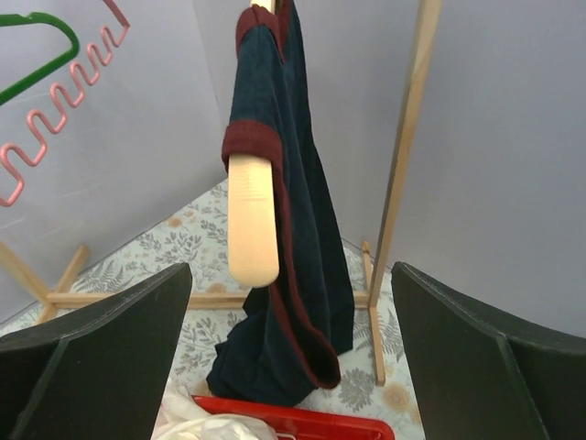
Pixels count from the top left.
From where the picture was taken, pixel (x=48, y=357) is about 63 mm away.
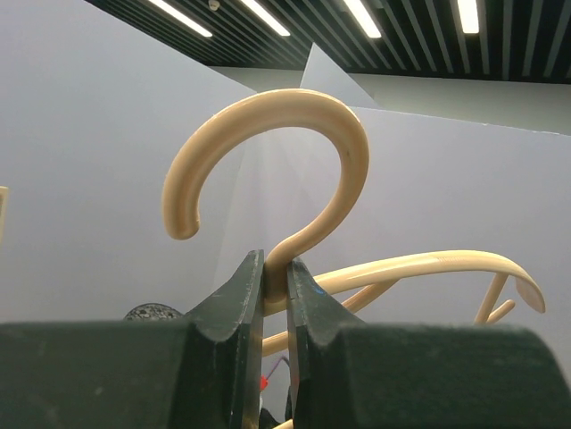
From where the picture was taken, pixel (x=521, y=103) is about 2988 mm away.
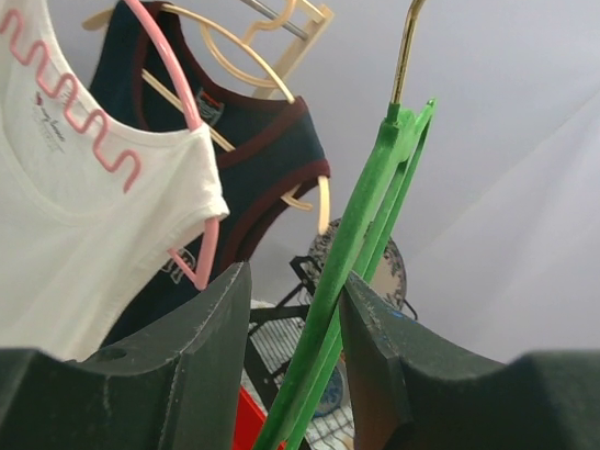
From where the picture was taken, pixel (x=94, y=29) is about 563 mm away.
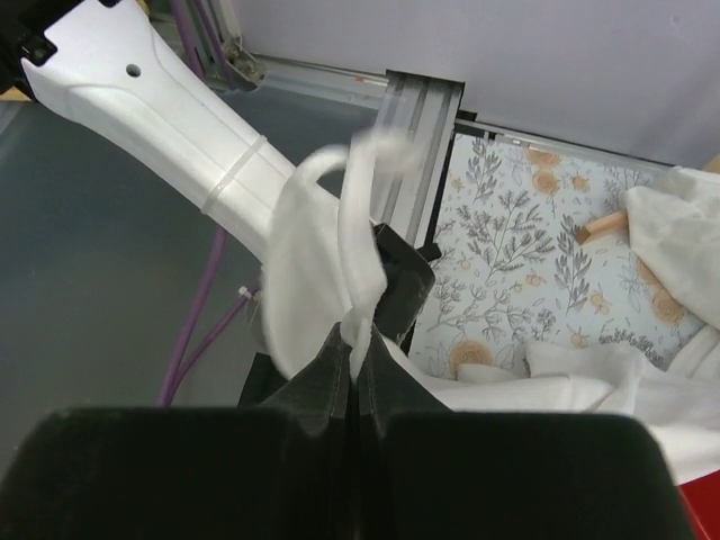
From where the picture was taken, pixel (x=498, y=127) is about 547 mm away.
